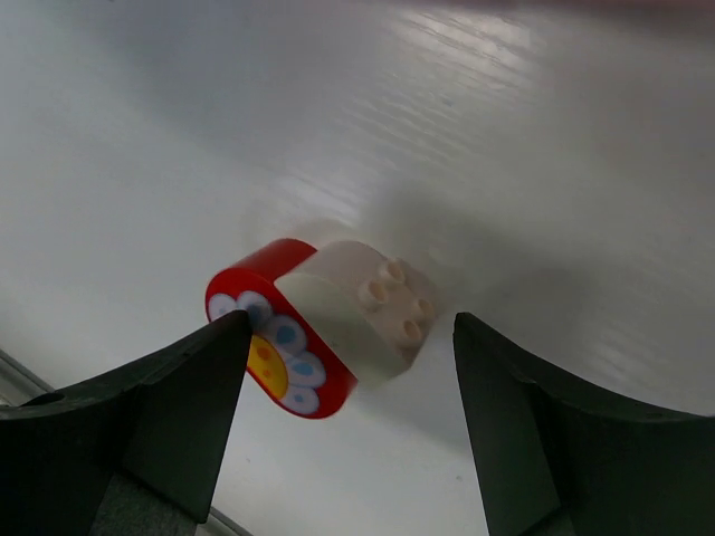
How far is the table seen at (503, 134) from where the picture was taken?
12.7 cm.
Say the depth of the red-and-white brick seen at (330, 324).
13.7 cm.
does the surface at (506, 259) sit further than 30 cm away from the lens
Nope.
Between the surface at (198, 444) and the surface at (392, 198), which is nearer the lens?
The surface at (198, 444).
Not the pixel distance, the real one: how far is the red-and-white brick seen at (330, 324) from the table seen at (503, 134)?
7.7 cm.
